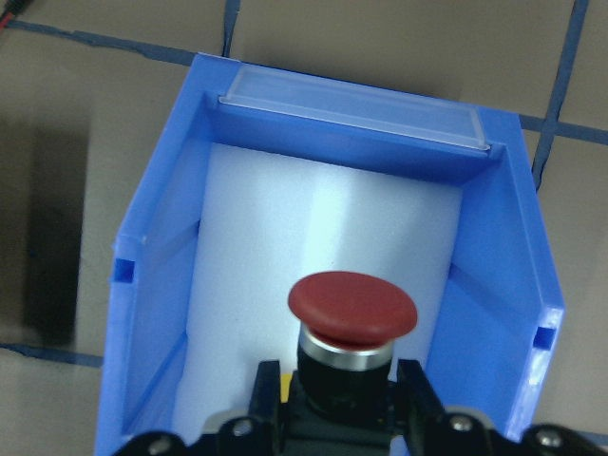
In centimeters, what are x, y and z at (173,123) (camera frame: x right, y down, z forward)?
(-7.4, -5.5, 23.9)

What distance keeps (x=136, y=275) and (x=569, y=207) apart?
30.4 centimetres

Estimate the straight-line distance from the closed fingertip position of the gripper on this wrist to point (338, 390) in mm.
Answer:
25

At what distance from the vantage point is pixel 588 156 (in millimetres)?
321

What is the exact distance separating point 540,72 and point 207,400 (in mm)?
342

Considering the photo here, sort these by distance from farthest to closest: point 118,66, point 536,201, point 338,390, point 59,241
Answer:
point 59,241, point 118,66, point 536,201, point 338,390

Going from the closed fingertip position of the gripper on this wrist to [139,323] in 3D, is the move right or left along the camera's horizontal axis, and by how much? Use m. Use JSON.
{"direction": "left", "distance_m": 0.094}

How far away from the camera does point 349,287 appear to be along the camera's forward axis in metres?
0.152

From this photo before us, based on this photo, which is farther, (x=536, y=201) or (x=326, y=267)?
(x=326, y=267)

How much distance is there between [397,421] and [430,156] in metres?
0.180

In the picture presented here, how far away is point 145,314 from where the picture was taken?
22.3cm

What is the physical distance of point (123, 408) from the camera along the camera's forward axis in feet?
0.696

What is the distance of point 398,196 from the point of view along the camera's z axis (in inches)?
12.35

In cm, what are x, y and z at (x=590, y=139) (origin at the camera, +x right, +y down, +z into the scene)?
(20.5, -6.3, 31.9)

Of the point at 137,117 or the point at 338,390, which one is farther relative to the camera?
the point at 137,117

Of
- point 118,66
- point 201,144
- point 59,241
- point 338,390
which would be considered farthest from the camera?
point 59,241

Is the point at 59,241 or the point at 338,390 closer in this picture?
the point at 338,390

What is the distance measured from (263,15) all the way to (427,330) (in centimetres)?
25.4

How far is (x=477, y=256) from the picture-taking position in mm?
282

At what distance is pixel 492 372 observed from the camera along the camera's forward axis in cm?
24.4

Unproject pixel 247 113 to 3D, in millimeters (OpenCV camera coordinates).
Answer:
(-37, -66, 262)

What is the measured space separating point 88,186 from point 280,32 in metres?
0.174

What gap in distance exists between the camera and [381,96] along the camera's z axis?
27.9cm

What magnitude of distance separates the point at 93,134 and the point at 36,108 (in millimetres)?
42

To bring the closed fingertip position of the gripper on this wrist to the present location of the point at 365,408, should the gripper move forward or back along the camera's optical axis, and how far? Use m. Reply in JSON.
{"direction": "back", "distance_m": 0.021}

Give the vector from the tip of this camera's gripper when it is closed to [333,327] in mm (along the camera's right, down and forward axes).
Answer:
(-3, -29, -25)

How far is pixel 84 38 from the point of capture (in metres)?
0.297
